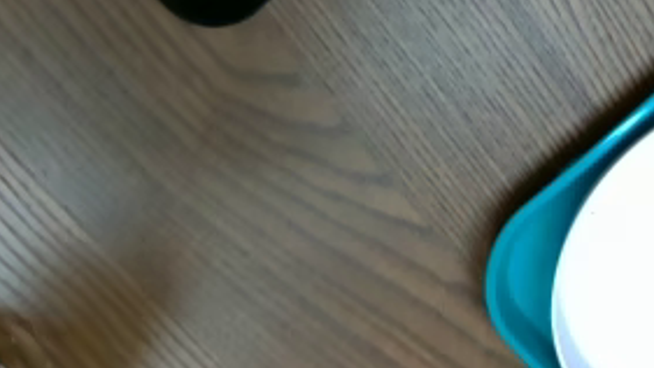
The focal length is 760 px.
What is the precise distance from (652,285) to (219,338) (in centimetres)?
20.8

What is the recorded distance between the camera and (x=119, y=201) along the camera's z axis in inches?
13.42

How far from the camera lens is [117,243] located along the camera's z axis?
1.136 ft

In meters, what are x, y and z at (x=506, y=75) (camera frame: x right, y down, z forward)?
(0.078, -0.047, 0.336)

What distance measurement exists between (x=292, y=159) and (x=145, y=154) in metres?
0.065

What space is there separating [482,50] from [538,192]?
0.068m

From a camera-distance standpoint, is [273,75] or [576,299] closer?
[273,75]

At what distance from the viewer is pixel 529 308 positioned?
14.36 inches

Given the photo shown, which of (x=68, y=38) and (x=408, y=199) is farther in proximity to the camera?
(x=408, y=199)

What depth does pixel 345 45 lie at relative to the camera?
1.074 ft

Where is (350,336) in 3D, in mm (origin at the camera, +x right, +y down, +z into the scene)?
(11, 75, 368)

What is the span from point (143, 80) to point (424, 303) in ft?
0.550

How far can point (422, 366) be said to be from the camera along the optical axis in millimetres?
375

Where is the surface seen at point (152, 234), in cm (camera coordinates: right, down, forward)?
(-8.1, 2.3, 34.6)

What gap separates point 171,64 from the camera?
1.065 ft

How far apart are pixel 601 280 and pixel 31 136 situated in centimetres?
26.9

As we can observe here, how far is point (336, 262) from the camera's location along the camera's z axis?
35.6 cm

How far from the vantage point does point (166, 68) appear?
0.325m

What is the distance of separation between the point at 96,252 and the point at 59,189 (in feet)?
0.111

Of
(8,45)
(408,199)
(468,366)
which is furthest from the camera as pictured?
(468,366)

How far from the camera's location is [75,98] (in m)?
0.326

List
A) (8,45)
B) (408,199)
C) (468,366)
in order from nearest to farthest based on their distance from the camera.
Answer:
1. (8,45)
2. (408,199)
3. (468,366)
